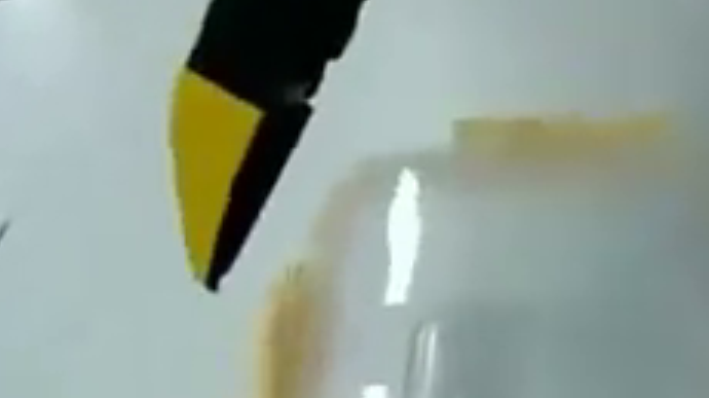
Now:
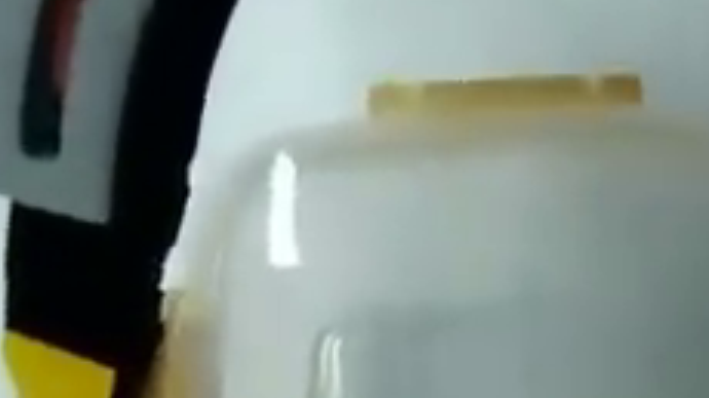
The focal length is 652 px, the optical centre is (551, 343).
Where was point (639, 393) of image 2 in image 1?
[681, 395]
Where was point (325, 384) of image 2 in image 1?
[416, 368]
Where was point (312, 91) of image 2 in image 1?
[426, 124]
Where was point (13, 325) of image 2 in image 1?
moved
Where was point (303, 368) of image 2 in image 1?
[400, 354]
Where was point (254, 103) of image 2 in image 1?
[375, 131]
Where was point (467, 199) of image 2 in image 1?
[551, 223]
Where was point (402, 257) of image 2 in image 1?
[491, 269]
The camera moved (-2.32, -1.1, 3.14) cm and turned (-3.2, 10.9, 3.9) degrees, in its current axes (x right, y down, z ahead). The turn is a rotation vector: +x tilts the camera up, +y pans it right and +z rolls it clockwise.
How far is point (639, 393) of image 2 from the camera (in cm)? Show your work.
Match in image 1: (681, 395)
Lens distortion: small
With the camera's turn undone = (681, 395) rotated by (3.2, -10.9, -3.9) degrees = (557, 353)
Disparity in x = 557 - 639 = -82 px
Pixels from centre = 557 - 551 = 6 px
Depth = (focal length * move right - pixels from centre * move ahead) / disparity = (652 * (-2.32) - 6 * 3.14) / (-82) = (-1512.64 - 18.84) / (-82) = -1531.48 / (-82) = 18.7 cm
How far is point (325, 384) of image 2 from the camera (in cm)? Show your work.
Match in image 1: (416, 368)
Lens distortion: too large to triangulate
Depth ≈ 18.7 cm
